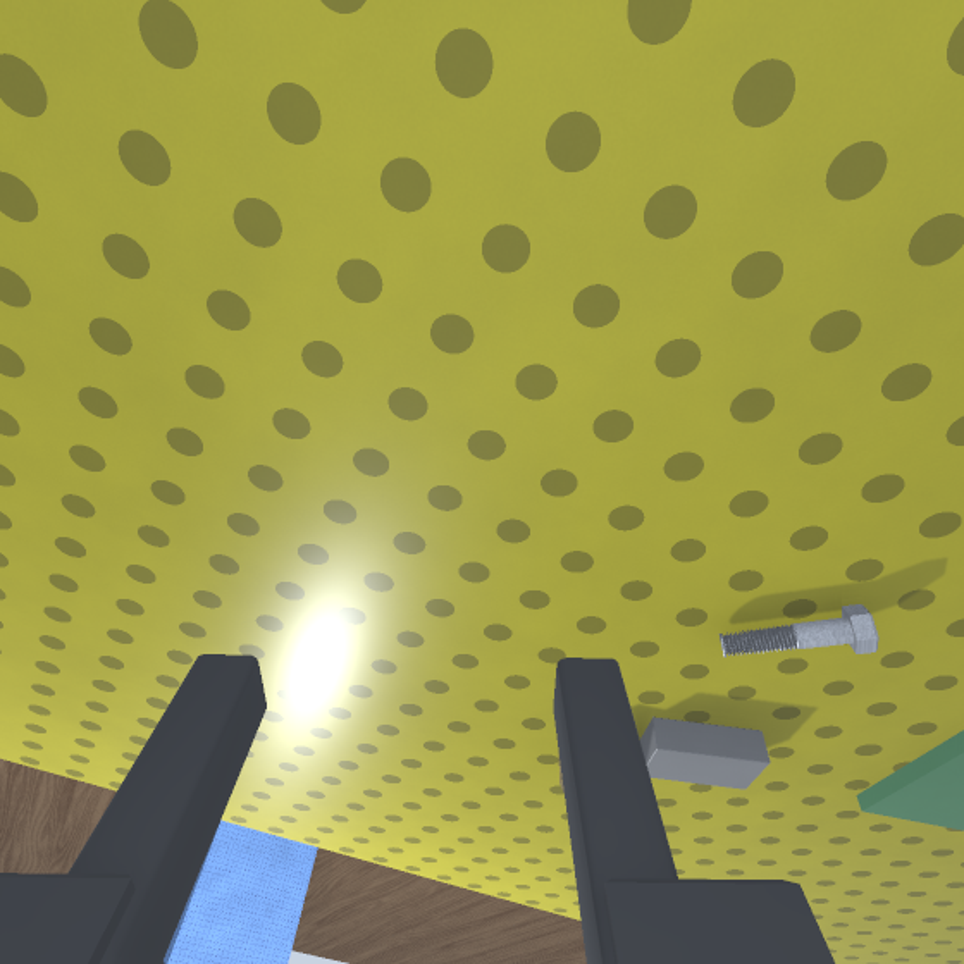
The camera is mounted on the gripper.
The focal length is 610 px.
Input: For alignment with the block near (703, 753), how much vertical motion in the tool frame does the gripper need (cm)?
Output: Down 17.4 cm
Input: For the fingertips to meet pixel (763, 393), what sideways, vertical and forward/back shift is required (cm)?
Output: Right 9.3 cm, up 1.5 cm, forward 9.9 cm
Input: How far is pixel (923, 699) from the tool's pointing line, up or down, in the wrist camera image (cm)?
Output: Down 13.8 cm
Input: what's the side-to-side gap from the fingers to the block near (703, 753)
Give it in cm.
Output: Right 11.6 cm
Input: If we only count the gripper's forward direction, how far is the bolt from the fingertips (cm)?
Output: 11.2 cm
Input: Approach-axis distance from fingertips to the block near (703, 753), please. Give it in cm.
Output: 13.2 cm
